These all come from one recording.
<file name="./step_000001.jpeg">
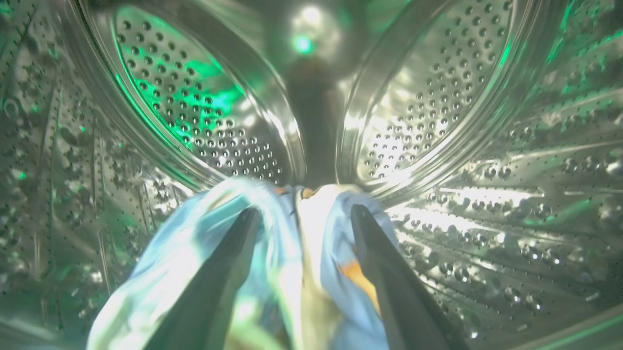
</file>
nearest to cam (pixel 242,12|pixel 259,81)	pixel 242,12
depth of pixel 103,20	234 mm
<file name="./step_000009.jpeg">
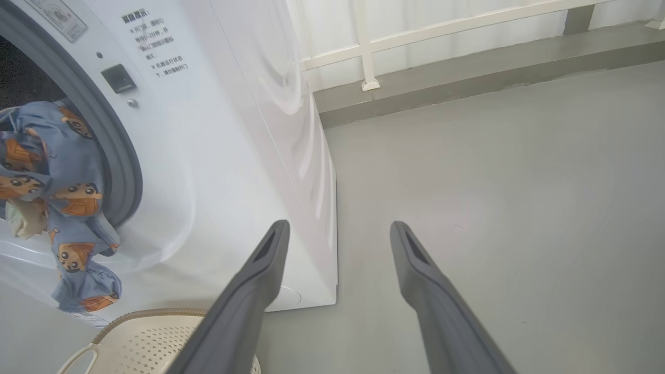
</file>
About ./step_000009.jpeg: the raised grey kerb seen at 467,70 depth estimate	1001 mm
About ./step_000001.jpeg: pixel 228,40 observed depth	261 mm
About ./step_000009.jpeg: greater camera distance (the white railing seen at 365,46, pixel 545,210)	the white railing seen at 365,46
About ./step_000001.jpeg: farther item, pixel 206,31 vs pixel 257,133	pixel 257,133
